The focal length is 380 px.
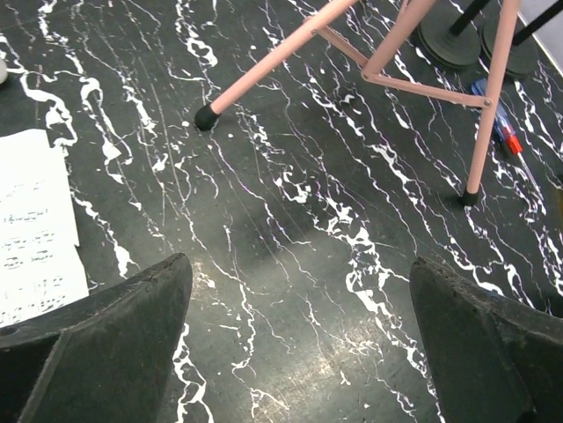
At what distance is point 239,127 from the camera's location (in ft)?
1.415

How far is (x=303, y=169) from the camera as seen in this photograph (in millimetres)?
435

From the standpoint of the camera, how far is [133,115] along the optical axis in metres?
0.405

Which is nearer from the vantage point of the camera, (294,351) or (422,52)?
(294,351)

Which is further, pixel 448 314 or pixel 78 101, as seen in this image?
pixel 78 101

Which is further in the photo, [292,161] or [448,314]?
[292,161]

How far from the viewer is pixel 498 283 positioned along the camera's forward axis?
455mm

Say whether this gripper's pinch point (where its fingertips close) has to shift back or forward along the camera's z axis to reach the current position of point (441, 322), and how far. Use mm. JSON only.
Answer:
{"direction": "back", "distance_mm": 38}

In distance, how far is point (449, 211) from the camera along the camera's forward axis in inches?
18.44

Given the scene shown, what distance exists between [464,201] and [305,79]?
25.3 cm

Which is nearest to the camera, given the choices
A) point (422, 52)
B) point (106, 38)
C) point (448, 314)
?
point (448, 314)

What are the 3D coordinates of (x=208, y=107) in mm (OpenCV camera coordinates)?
(-75, -108, 401)

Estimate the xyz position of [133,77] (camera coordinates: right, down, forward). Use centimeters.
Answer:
(-15.8, -14.3, 41.8)

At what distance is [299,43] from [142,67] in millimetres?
189

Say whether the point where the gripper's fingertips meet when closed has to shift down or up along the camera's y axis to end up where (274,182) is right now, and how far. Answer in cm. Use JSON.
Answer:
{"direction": "up", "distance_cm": 5.1}

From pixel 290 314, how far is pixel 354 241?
0.357ft

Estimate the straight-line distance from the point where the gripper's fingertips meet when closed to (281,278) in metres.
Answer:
0.248

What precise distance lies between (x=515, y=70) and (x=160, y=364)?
0.646 metres

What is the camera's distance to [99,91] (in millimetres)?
404

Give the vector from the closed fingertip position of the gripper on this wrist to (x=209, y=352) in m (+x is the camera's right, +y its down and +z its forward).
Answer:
(-0.073, 0.111, 0.206)

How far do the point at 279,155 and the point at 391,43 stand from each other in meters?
0.170

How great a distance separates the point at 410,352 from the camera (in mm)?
401

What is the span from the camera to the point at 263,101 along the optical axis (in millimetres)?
449

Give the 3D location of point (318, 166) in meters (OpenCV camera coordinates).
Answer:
(0.043, -0.052, 0.441)

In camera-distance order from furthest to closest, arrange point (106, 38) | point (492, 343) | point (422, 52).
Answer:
point (422, 52)
point (106, 38)
point (492, 343)

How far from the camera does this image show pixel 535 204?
508mm

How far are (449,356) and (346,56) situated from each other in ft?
1.535
